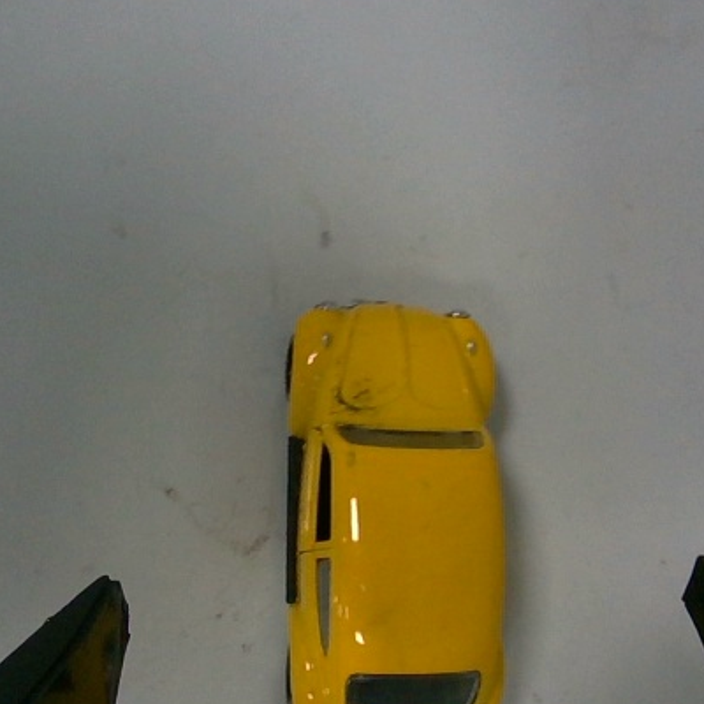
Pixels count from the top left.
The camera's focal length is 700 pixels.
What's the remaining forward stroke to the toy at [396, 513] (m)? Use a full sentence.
For the fingertips to be even with the toy at [396, 513], the arm must advance 0.033 m.

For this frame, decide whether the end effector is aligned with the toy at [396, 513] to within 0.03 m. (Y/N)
Y

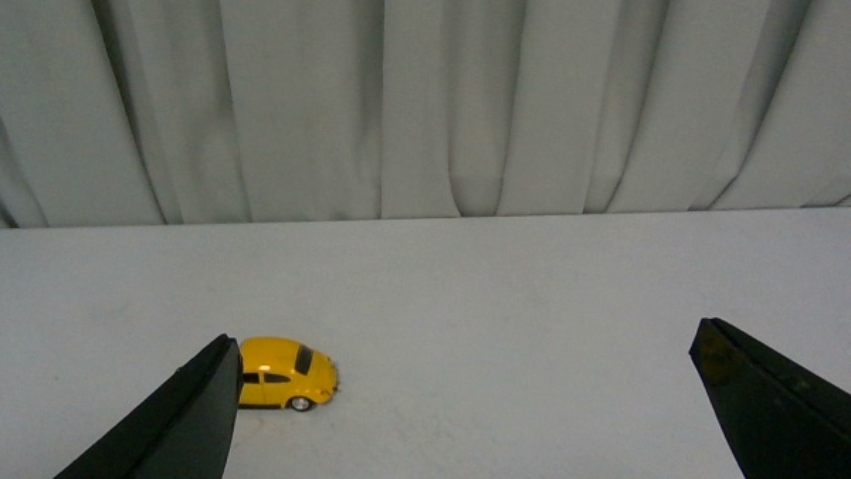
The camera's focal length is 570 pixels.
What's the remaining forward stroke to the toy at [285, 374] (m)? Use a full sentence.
For the fingertips to be even with the toy at [285, 374], the arm must advance 0.184 m.

